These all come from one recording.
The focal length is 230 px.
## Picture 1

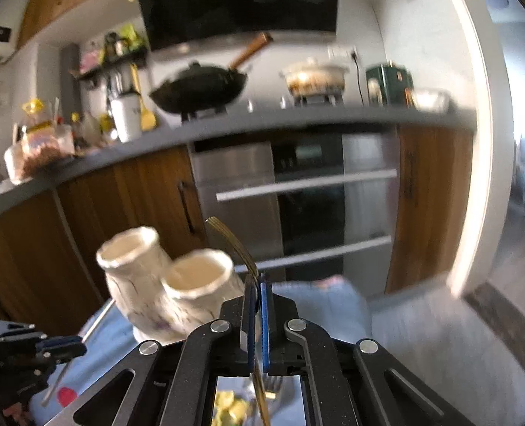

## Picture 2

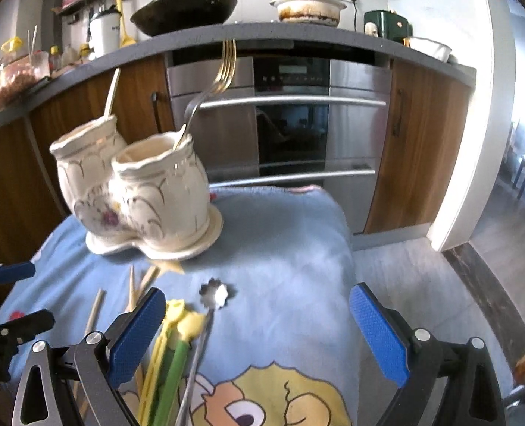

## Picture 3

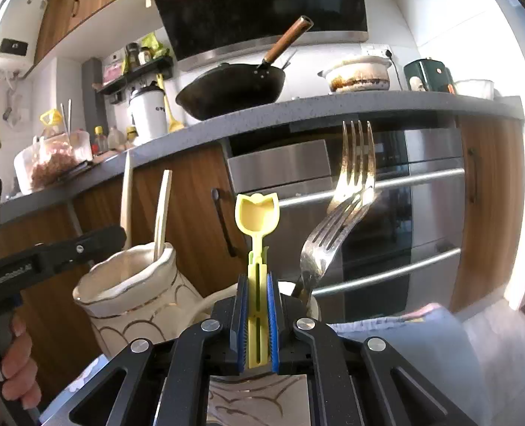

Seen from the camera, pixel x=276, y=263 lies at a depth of 50.7 cm.
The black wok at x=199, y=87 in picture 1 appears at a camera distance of 61.2 cm.
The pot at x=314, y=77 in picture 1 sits 68.4 cm from the camera.
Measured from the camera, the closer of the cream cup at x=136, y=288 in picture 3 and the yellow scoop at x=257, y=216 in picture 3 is the cream cup.
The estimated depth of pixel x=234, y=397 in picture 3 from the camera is 8.2 cm.
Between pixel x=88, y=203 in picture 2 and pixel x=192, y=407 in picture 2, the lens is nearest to pixel x=192, y=407 in picture 2.
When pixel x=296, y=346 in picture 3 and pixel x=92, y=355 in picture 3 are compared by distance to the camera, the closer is pixel x=296, y=346 in picture 3.
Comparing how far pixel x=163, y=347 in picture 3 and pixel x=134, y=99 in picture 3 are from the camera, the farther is pixel x=134, y=99 in picture 3.
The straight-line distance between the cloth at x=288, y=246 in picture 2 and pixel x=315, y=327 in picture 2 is 9.5 cm.
